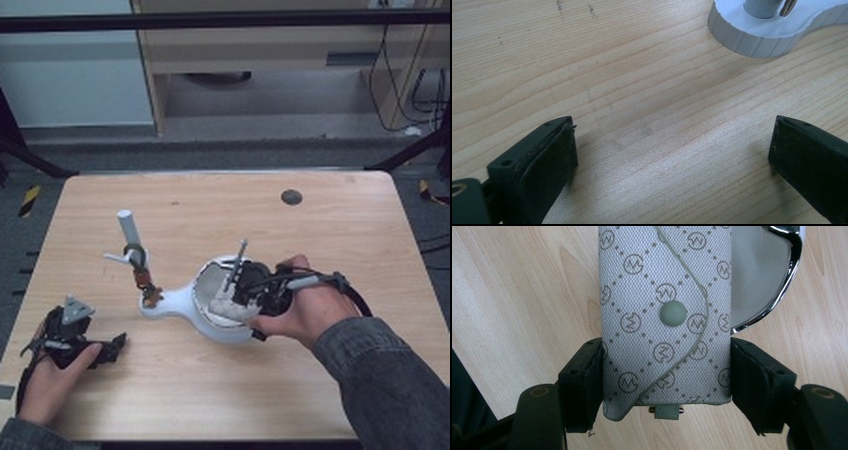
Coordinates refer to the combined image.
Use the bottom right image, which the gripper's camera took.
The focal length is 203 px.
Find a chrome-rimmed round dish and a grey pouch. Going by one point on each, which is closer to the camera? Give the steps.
Chrome-rimmed round dish: at (760, 272), depth ≈ 13.2 cm
Grey pouch: at (664, 320), depth ≈ 8.2 cm
Compare the depths: 8.2 < 13.2
Closer to the camera: grey pouch
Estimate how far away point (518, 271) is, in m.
0.189
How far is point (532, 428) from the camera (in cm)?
5.1
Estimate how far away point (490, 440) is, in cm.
6.0
